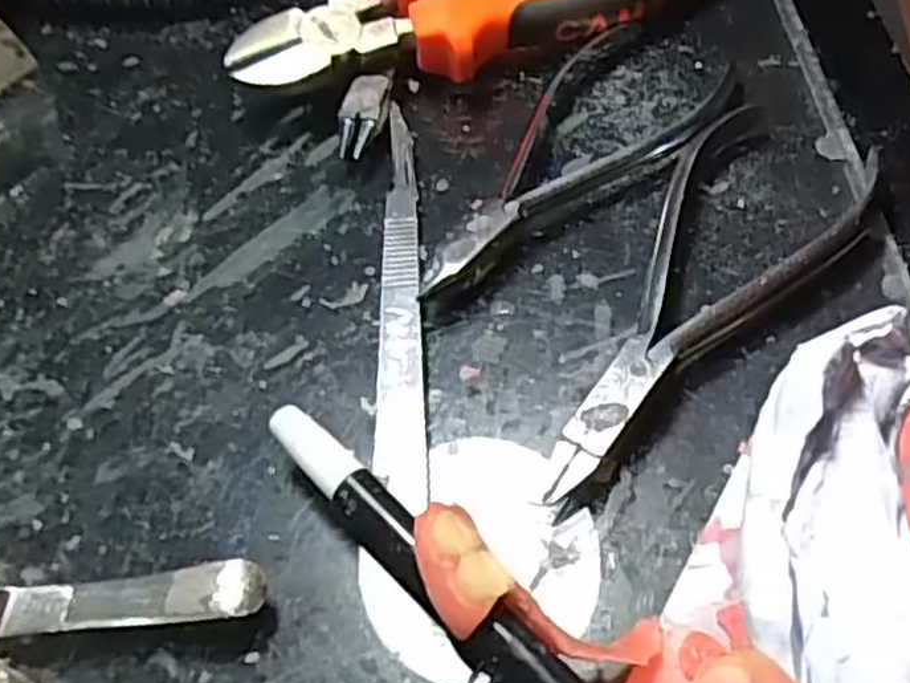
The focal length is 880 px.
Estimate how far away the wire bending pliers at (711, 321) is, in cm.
21.1
